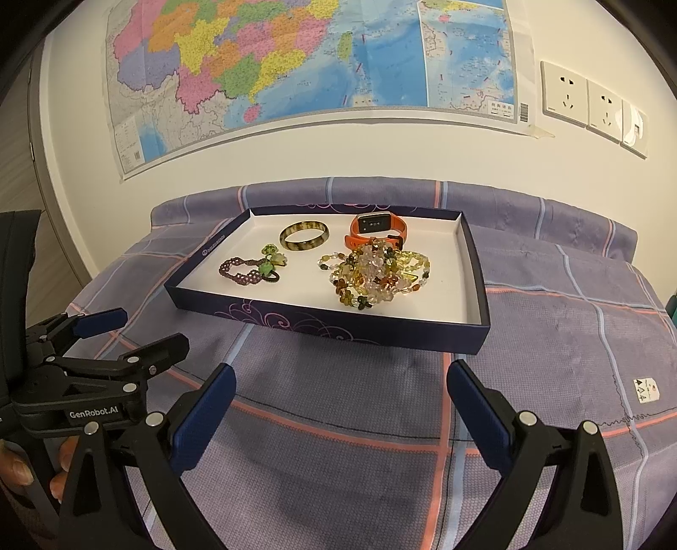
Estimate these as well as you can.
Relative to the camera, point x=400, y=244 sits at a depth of 26.7 centimeters.
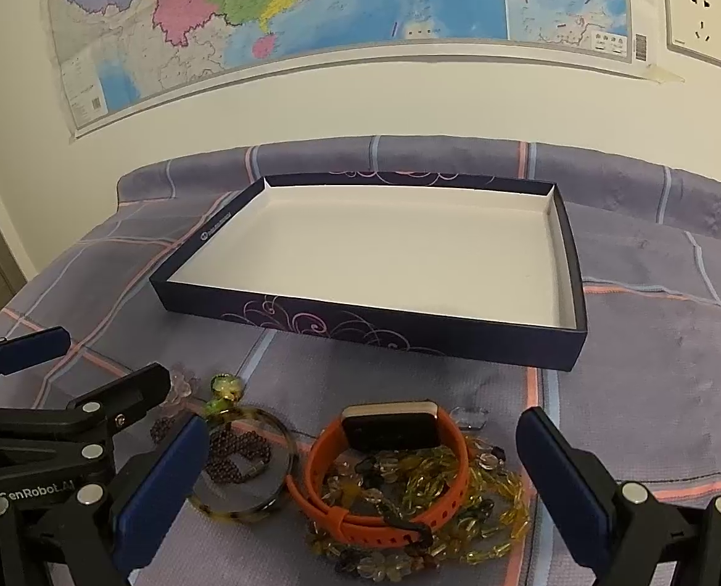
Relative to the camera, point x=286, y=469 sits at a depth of 16.2 centimeters.
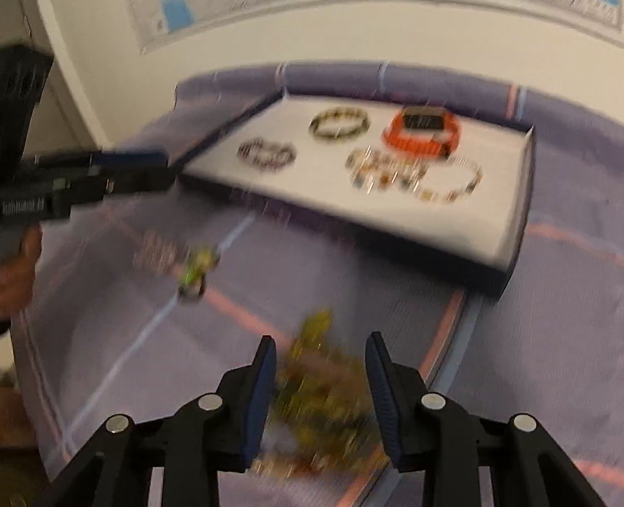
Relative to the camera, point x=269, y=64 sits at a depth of 44.4 centimeters.
